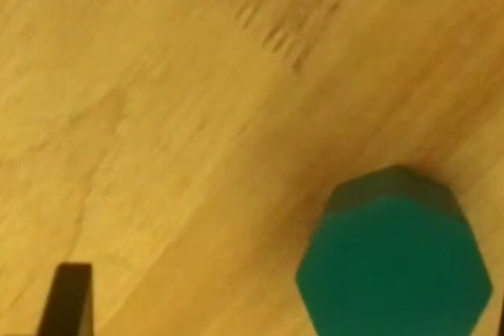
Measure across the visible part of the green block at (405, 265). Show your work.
True span ≈ 3.7 cm
Edge pixels: (304, 302), (476, 240)
Span in pixels = √((476 − 304)² + (302 − 240)²) = 183 px
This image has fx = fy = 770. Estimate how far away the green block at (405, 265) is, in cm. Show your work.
Depth = focal length × true span ÷ span in pixels = 770 × 3.7 ÷ 183 = 15.6 cm
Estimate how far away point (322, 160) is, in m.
0.198
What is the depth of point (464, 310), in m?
0.158
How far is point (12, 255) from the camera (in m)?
0.228
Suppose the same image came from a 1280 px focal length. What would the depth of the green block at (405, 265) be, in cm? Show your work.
Depth = focal length × true span ÷ span in pixels = 1280 × 3.7 ÷ 183 = 25.9 cm
